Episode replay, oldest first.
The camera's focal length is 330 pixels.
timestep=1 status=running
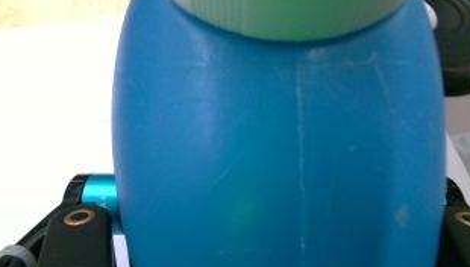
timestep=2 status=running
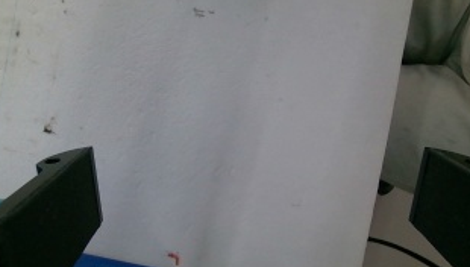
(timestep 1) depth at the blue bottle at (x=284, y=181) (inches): 2
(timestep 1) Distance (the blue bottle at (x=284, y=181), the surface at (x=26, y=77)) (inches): 14
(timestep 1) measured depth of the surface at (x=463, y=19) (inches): 23
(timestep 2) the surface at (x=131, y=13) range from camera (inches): 10
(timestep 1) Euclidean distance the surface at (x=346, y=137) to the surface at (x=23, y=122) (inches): 13
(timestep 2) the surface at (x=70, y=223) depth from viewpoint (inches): 3
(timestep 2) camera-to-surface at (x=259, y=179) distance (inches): 10
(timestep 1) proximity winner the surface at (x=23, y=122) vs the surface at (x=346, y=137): surface at (x=346, y=137)
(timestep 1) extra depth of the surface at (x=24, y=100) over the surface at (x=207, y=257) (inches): 10
